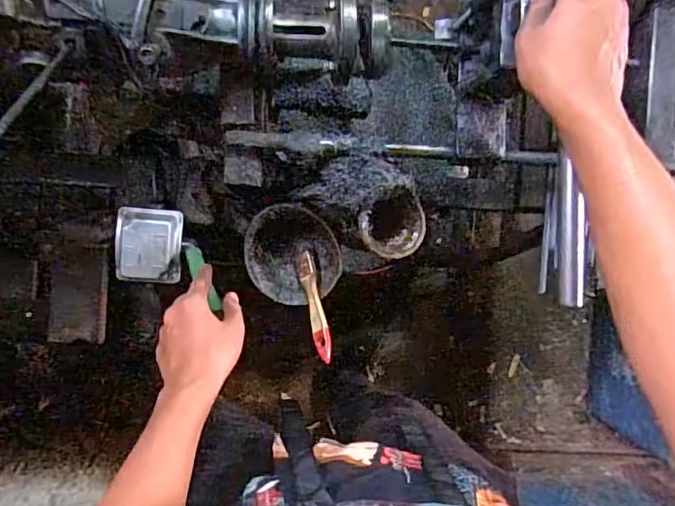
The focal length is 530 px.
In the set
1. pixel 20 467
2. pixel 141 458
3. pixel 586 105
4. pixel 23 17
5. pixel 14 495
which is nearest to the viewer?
pixel 586 105

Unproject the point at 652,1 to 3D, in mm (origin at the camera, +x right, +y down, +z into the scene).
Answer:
(375, -300, 631)

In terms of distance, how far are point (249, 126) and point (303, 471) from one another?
0.356 m

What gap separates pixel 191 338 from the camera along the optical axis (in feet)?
1.599

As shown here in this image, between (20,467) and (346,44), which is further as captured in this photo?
(20,467)

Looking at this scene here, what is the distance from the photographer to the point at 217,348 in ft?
1.620

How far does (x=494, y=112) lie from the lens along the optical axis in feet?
1.876

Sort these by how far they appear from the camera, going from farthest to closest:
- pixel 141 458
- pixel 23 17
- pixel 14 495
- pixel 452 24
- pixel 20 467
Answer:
pixel 20 467 > pixel 14 495 > pixel 452 24 > pixel 23 17 > pixel 141 458

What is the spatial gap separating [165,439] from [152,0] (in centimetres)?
38.0

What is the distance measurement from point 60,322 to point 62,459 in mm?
343

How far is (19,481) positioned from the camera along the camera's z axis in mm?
1075

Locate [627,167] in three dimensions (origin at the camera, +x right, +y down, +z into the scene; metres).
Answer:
(0.177, -0.053, 0.324)

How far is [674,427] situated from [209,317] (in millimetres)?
383

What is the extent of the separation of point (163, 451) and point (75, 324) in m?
0.750

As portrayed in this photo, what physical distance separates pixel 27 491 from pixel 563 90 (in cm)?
117.1

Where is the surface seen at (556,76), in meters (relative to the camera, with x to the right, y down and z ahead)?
(0.151, -0.122, 0.366)

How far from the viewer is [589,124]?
1.125 ft

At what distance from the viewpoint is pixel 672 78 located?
24.49 inches

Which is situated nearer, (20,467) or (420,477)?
(420,477)

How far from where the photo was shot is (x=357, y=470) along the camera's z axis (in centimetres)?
46.5

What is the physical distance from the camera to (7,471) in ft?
3.651

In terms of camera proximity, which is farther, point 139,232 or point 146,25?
point 139,232

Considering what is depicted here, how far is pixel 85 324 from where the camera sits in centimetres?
105.8
